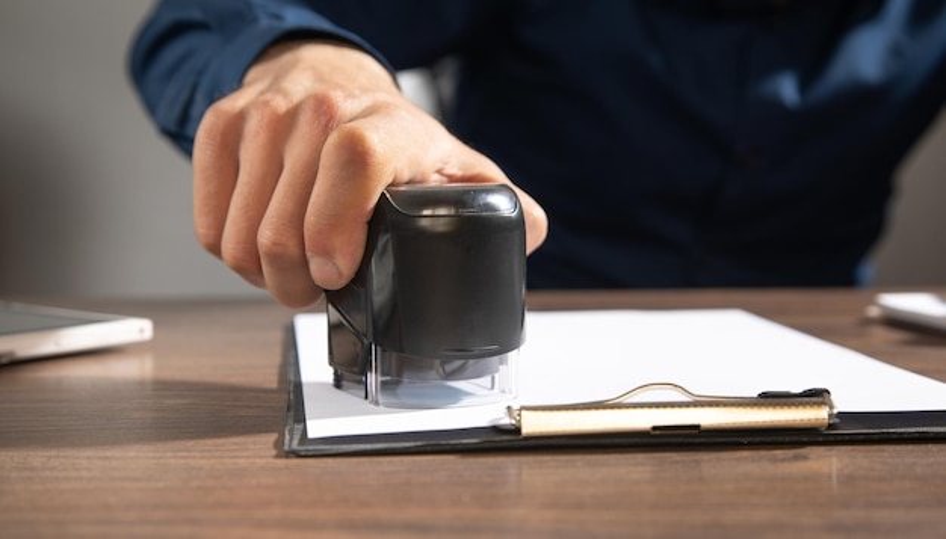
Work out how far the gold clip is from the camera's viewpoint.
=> 573mm
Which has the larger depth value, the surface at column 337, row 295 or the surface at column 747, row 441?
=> the surface at column 337, row 295
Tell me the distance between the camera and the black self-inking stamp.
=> 606mm
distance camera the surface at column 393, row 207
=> 608mm
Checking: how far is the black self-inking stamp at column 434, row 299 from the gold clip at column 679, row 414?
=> 102mm
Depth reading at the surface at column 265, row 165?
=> 673mm
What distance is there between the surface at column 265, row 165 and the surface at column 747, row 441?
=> 234mm
